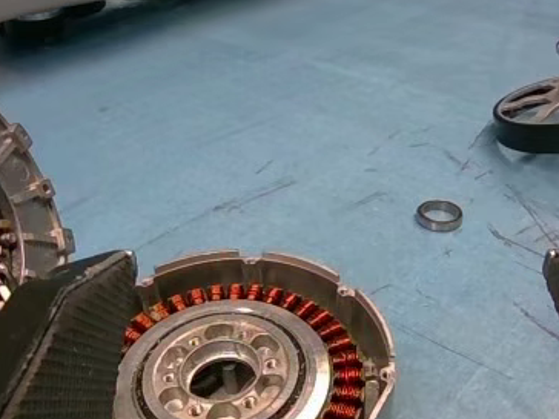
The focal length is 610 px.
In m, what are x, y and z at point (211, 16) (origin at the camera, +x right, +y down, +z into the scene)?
(-0.065, -0.184, 0.578)

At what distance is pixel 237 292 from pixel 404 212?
11.6cm

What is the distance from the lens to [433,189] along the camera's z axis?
0.954 ft

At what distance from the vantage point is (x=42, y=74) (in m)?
0.471

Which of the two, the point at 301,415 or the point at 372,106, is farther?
the point at 372,106

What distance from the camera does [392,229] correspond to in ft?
0.866

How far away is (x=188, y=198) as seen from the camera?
29.9 cm

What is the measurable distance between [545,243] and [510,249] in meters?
0.016

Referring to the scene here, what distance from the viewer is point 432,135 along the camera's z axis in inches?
13.34

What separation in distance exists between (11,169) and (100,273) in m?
0.107

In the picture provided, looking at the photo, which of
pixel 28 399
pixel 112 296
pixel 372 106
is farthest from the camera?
pixel 372 106

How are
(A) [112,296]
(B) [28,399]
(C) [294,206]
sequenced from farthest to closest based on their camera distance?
(C) [294,206] → (A) [112,296] → (B) [28,399]

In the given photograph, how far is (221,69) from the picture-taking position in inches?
17.78

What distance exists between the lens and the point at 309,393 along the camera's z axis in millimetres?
151

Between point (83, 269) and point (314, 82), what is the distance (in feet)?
1.146

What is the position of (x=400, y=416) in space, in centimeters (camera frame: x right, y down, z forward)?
(3.7, 6.3, 18.1)

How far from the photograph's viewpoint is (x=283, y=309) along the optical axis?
0.175 m

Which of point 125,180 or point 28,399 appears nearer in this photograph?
point 28,399

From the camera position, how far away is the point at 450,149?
1.066ft

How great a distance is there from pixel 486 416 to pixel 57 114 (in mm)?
329

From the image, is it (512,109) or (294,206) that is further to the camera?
(512,109)

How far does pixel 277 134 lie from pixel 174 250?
0.391 ft

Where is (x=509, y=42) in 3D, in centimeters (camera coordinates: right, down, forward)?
(17.7, -12.9, 46.3)
